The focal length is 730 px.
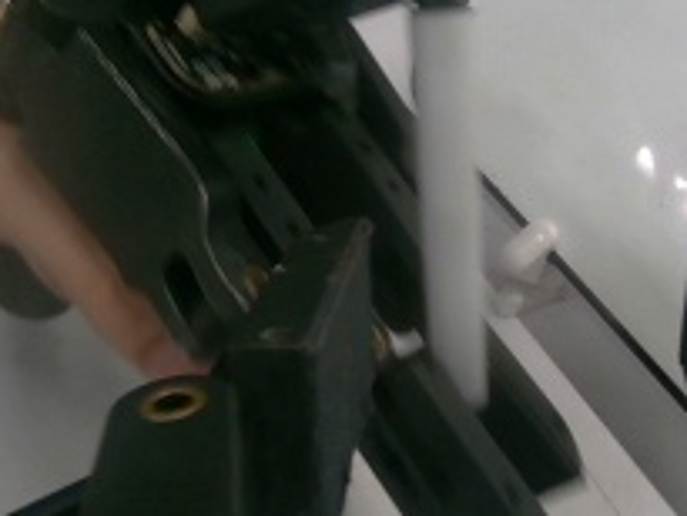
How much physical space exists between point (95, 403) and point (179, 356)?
10.9cm

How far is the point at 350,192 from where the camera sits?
0.15m

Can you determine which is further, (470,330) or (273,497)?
(470,330)

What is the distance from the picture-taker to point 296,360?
0.07m

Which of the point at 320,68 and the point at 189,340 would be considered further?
the point at 320,68

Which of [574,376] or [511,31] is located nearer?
[574,376]

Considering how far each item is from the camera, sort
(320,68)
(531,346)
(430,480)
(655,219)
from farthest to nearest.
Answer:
(531,346)
(655,219)
(320,68)
(430,480)

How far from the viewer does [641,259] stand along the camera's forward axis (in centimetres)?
22.3

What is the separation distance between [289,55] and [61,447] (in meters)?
0.15

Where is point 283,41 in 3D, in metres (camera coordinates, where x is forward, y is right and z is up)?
(0.140, -0.011, 0.041)

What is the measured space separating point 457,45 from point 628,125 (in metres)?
0.15

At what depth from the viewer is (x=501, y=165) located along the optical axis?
0.880 ft

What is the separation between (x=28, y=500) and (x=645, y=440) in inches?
7.26

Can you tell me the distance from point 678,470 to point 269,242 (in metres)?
0.16

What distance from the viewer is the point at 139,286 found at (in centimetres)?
12.8

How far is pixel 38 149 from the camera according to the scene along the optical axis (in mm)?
133

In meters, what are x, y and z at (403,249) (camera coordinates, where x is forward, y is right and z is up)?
(0.151, 0.013, 0.002)

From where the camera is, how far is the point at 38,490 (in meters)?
0.22

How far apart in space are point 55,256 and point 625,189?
17.5cm

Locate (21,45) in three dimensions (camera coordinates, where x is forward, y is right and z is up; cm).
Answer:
(12.7, -5.1, 3.5)

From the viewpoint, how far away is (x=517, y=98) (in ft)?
0.90

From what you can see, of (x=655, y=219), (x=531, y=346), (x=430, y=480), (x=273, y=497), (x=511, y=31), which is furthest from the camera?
(x=511, y=31)

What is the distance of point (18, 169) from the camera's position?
143mm
